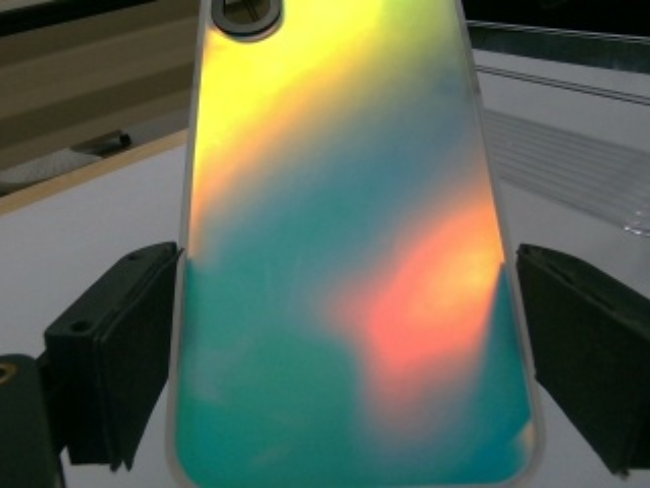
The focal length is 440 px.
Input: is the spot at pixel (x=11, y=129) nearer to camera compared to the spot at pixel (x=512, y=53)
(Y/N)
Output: N
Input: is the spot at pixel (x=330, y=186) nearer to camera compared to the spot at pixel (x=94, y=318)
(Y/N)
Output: N
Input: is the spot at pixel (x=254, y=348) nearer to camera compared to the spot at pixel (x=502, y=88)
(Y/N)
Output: Y
